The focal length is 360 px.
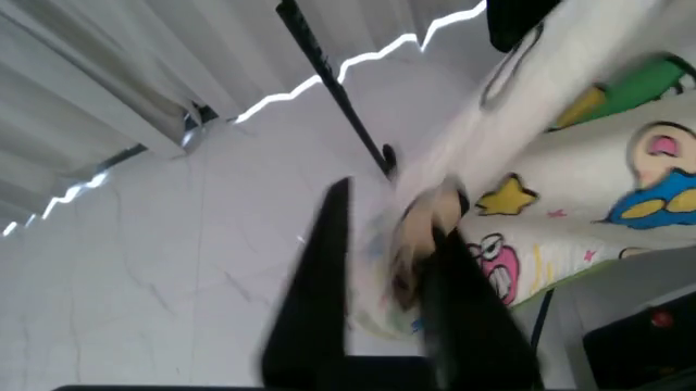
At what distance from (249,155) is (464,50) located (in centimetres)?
101.0

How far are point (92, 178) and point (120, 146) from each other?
1.071 ft

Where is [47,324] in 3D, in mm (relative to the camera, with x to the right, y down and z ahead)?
(-1379, 585, 1611)

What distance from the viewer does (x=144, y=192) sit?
1.75 meters

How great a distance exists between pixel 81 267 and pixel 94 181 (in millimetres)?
501

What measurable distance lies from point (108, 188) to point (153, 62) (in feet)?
2.75

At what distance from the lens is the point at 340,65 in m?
1.59

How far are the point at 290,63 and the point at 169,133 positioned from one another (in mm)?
687

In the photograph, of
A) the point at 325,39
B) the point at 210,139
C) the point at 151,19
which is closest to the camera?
the point at 151,19

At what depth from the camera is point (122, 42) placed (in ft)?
4.39

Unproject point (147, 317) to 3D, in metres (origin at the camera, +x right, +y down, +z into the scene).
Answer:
(-0.798, 0.484, 1.408)

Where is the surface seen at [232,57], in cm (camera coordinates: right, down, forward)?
(-48.6, -60.0, 150.0)

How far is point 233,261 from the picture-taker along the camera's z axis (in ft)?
4.50

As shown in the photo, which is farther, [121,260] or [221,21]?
[121,260]

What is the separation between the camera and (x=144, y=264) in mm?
1545

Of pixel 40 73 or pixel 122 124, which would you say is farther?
pixel 122 124

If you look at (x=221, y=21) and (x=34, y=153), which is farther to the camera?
(x=34, y=153)

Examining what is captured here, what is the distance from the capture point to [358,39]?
152.6cm

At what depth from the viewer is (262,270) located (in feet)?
4.27

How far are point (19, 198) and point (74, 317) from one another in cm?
85.4

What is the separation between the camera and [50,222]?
1.96 metres

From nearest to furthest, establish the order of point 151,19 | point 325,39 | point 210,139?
point 151,19, point 325,39, point 210,139

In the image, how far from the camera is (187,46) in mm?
1391
